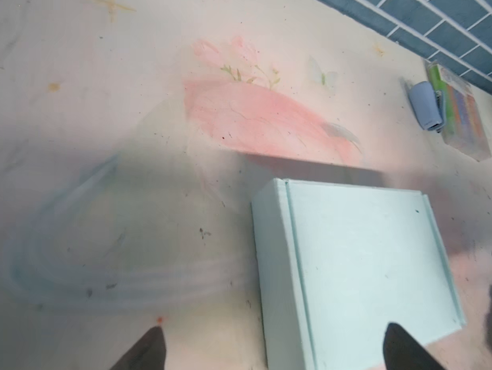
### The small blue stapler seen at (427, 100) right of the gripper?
Yes.

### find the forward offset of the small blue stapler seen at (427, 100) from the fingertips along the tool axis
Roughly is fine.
30 cm.

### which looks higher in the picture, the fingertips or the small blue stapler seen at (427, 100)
The small blue stapler seen at (427, 100).

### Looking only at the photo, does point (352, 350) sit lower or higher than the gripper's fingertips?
Lower.

